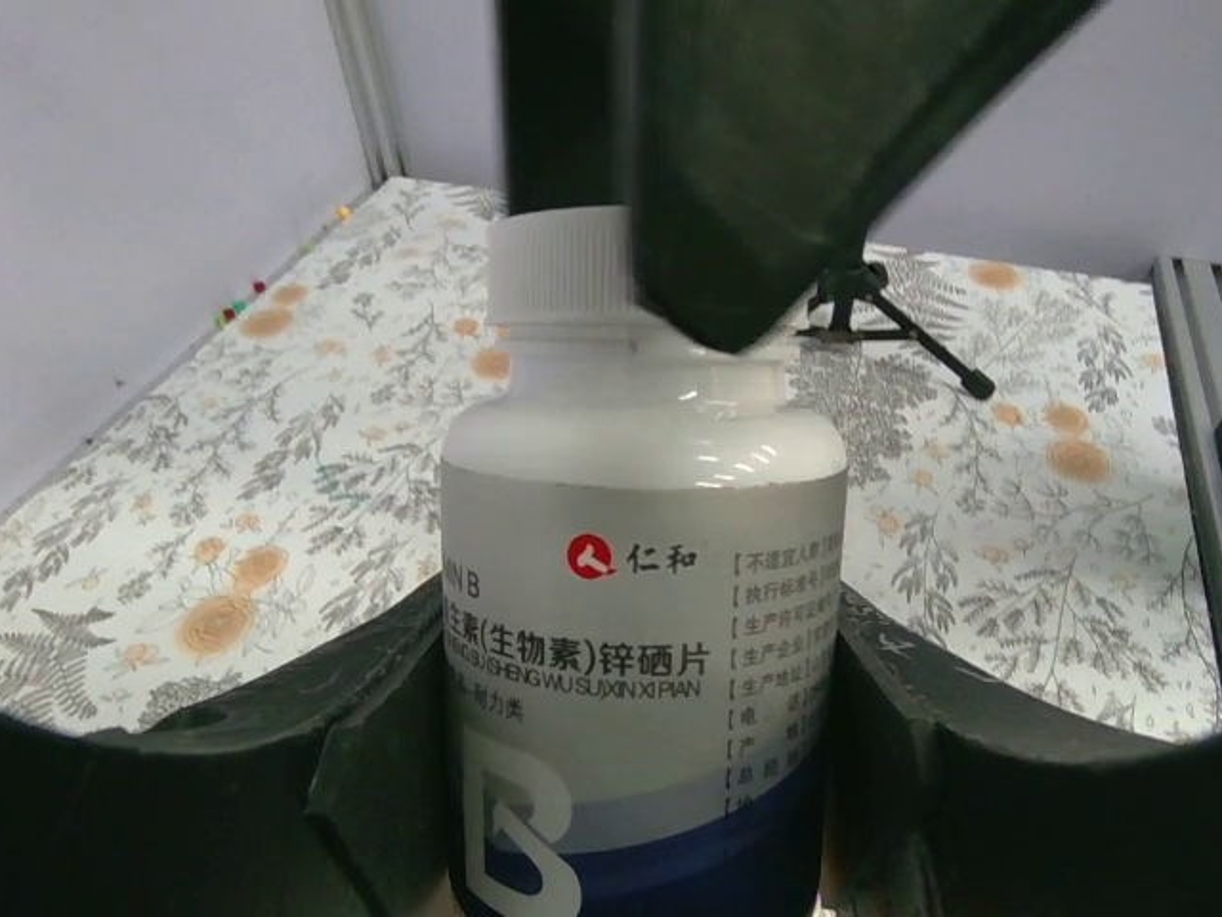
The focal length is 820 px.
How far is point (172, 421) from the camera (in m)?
0.575
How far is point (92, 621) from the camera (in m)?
0.457
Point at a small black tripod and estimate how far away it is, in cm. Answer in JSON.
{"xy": [858, 281], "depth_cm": 56.4}
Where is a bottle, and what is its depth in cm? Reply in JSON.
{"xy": [644, 486], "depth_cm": 8.2}
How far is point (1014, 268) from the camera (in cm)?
69.1
